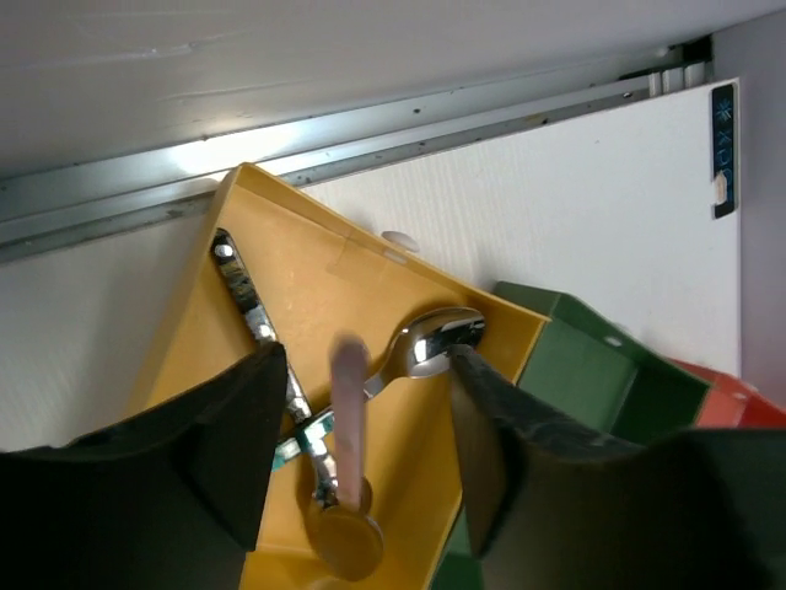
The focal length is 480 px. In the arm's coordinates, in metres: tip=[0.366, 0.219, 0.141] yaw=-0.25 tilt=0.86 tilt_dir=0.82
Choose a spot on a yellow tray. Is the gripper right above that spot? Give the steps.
Yellow tray: at (328, 279)
Where the gripper would land: (263, 298)
Gap right in the image ≈ 0.037 m
Gap up in the image ≈ 0.008 m
Image right, in the arm's axes = (cos(yaw), sin(yaw)) = (cos(-0.25), sin(-0.25)) = (0.969, -0.247)
Image up, in the arm's axes = (-sin(yaw), cos(yaw)) = (0.247, 0.969)
Move = gap right × image right + gap up × image up = 0.037 × (0.969, -0.247) + 0.008 × (0.247, 0.969) = (0.038, -0.001) m
Goal = tip + move = (0.366, 0.219) + (0.038, -0.001) = (0.404, 0.218) m
Length of the move = √(0.038² + (-0.001)²) = 0.038 m
Lined up (within 0.02 m)? 0.038 ≥ 0.02, so no
